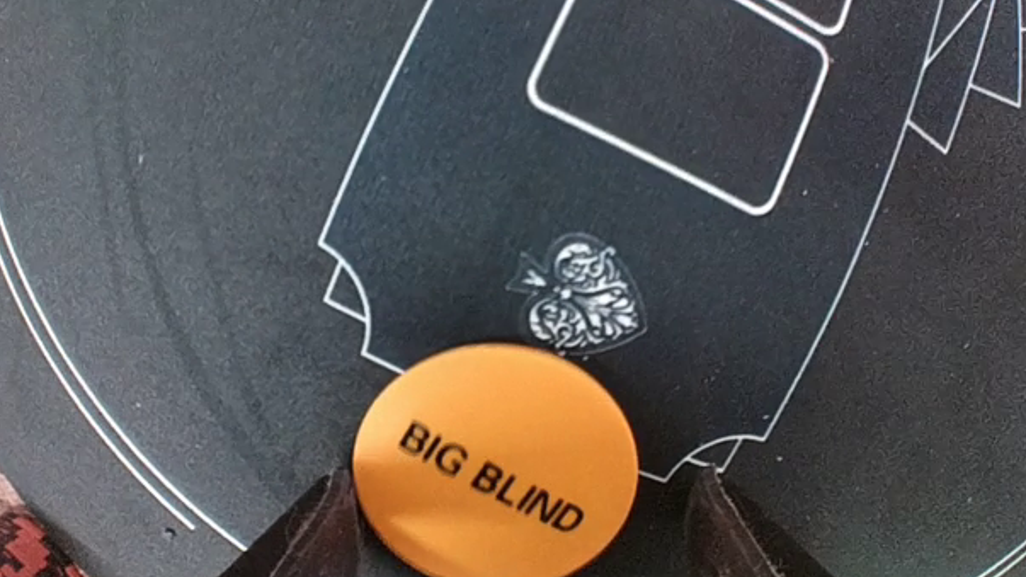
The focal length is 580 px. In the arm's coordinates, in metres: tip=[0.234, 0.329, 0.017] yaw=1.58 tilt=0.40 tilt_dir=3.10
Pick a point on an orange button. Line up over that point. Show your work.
Orange button: at (494, 457)
Going straight down, the gripper lands at: (524, 508)
Offset right in the picture ≈ -0.005 m
Offset up in the picture ≈ 0.011 m
Picture right, in the arm's axes = (cos(yaw), sin(yaw)) = (cos(1.58), sin(1.58)) = (-0.009, 1.000)
Picture up, in the arm's axes = (-sin(yaw), cos(yaw)) = (-1.000, -0.009)
Move = offset right · picture right + offset up · picture up = -0.005 · (-0.009, 1.000) + 0.011 · (-1.000, -0.009) = (-0.011, -0.005) m
Goal = tip + move = (0.234, 0.329) + (-0.011, -0.005) = (0.223, 0.324) m
Length of the move = √((-0.011)² + (-0.005)²) = 0.012 m
Already lined up (within 0.02 m)? 0.012 < 0.02, so yes
